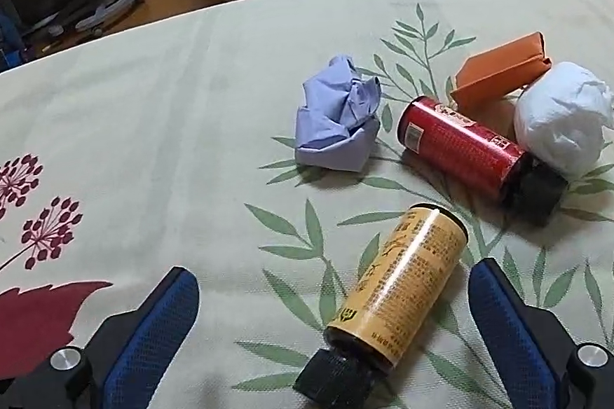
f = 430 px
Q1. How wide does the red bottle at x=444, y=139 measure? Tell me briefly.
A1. Probably around 23 millimeters.

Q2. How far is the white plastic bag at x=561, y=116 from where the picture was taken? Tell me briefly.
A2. I'd estimate 131 millimeters.

